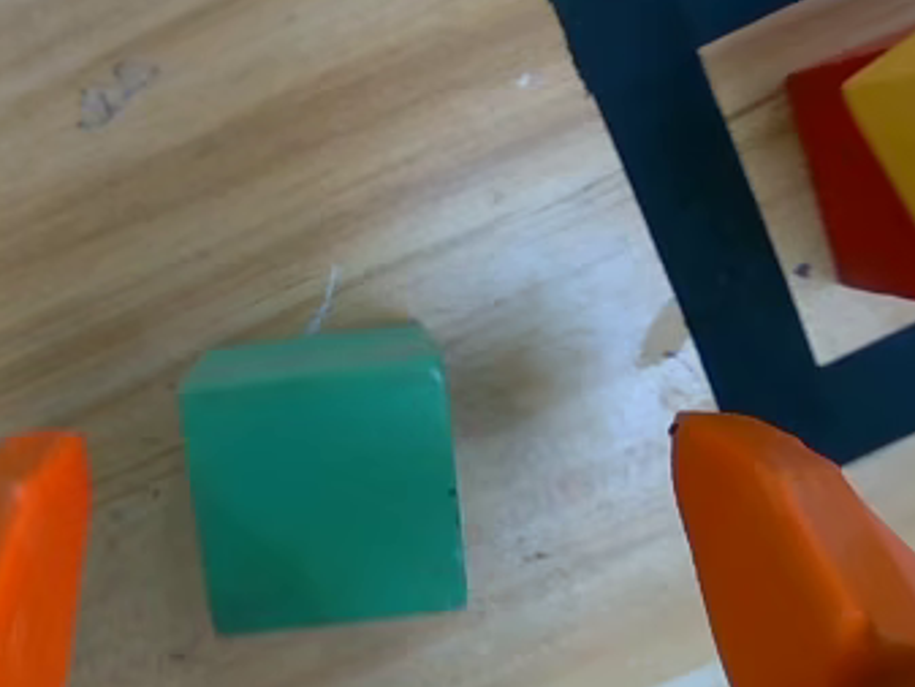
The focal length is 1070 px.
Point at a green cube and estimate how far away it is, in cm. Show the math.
Position in the image: (321, 476)
Edge pixels: (192, 489), (454, 460)
Size in pixels = sqrt((454 - 192)^2 + (489 - 460)^2) = 264 px
Actual size ≈ 3.9 cm
Depth = focal length * actual size / size in pixels = 1070 * 3.9 / 264 = 15.8 cm
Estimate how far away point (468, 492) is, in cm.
20.4
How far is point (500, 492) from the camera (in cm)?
20.3
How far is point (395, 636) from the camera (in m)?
0.21
